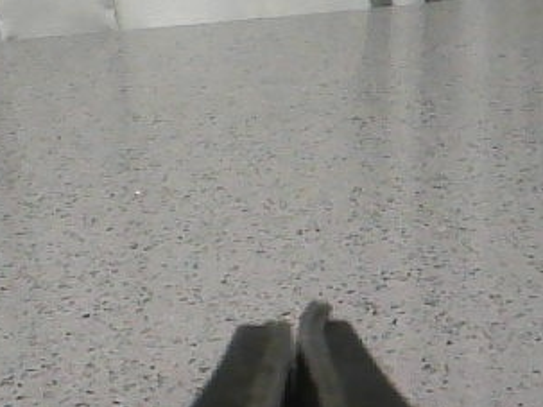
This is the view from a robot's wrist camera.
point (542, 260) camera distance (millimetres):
310
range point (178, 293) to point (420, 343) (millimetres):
89
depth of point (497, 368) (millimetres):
257
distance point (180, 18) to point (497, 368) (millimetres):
482
